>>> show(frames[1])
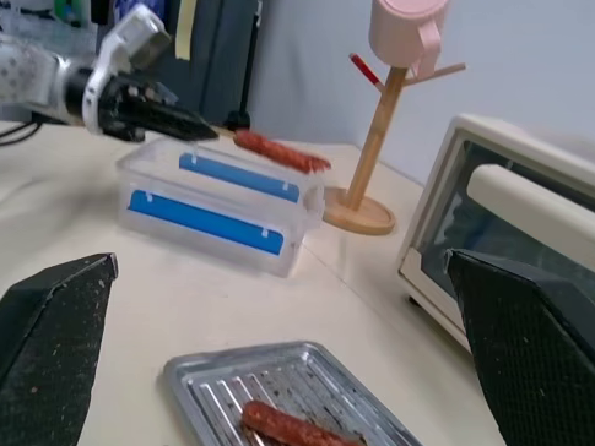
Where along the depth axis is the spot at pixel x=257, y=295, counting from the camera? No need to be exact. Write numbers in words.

forty-four centimetres

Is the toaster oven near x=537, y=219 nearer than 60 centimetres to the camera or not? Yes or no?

yes

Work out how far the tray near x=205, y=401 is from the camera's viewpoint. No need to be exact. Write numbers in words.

thirty centimetres

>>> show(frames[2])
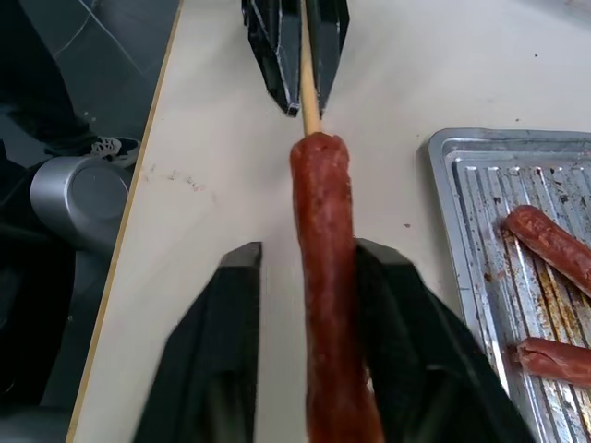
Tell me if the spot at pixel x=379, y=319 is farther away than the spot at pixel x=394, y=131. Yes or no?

no

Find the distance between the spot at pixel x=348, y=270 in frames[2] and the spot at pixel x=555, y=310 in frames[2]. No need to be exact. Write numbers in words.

fourteen centimetres

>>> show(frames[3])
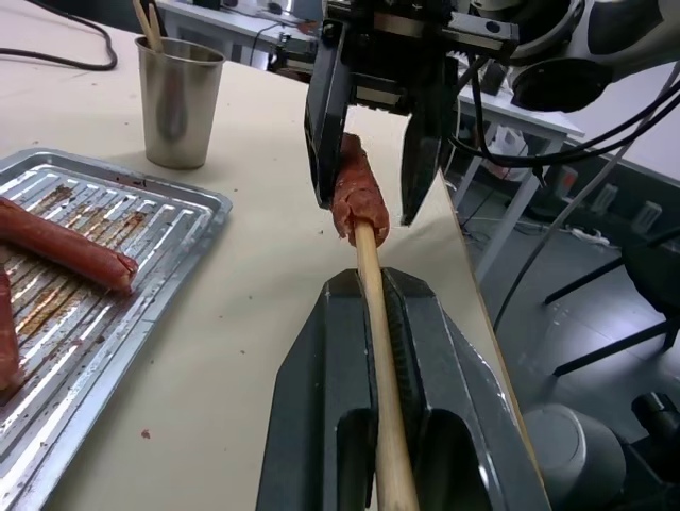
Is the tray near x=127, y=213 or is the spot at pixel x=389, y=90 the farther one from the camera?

the tray near x=127, y=213

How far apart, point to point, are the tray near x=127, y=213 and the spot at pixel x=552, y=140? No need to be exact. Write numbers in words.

one hundred thirty-four centimetres

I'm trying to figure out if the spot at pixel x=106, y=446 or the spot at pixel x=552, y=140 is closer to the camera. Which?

the spot at pixel x=106, y=446

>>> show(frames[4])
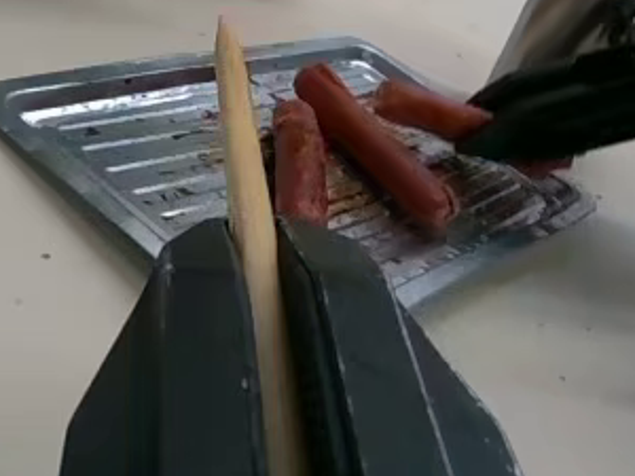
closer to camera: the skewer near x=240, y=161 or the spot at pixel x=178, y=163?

the skewer near x=240, y=161

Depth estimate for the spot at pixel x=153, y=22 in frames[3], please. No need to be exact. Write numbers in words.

thirty centimetres

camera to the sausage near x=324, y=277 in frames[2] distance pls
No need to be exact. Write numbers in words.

nine centimetres

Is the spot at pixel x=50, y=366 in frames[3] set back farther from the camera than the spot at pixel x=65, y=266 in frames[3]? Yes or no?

no

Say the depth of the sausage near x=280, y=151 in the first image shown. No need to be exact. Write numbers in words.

forty-five centimetres

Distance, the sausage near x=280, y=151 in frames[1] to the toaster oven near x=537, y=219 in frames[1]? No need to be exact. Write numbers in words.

twenty-two centimetres

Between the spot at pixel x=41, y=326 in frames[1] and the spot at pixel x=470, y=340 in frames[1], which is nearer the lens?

the spot at pixel x=41, y=326 in frames[1]

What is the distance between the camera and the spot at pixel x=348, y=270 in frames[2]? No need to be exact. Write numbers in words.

nine centimetres

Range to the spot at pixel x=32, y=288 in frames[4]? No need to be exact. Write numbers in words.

twenty centimetres

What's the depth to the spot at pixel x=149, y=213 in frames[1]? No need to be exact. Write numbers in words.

forty-four centimetres

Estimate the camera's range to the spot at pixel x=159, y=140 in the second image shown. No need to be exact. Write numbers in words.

twenty-two centimetres

